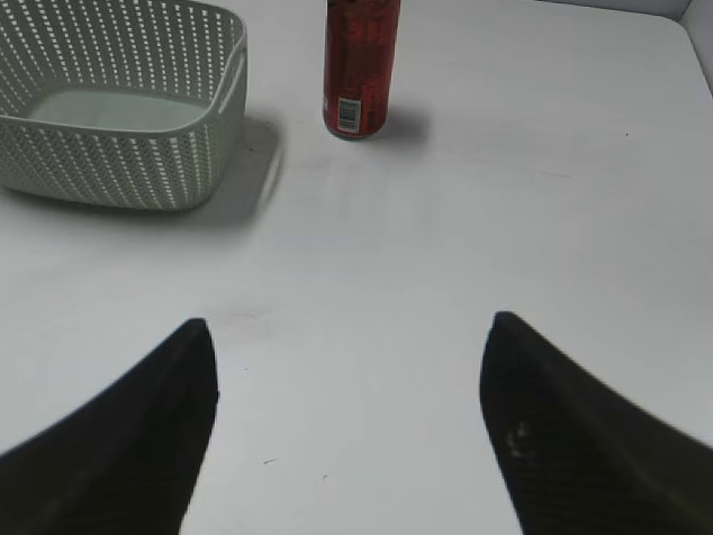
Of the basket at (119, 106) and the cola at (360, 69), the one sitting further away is the basket.
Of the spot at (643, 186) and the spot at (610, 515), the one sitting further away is the spot at (643, 186).
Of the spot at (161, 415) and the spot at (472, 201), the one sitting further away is the spot at (472, 201).
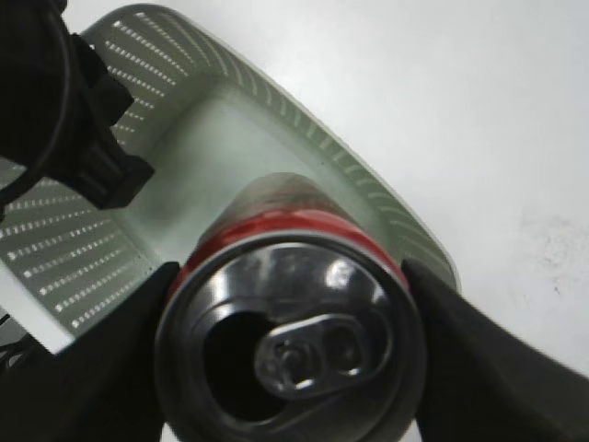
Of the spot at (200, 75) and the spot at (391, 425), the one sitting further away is the spot at (200, 75).
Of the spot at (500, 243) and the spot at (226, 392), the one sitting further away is the spot at (500, 243).
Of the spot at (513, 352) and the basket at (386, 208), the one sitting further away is the basket at (386, 208).
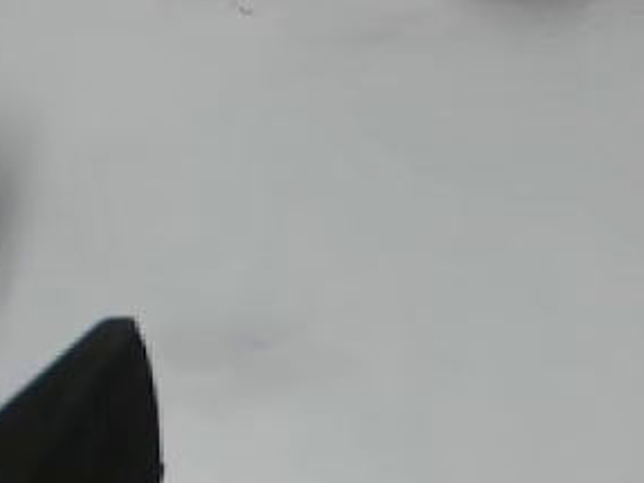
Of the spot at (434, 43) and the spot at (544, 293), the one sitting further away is the spot at (434, 43).
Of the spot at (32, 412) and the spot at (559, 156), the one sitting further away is the spot at (559, 156).
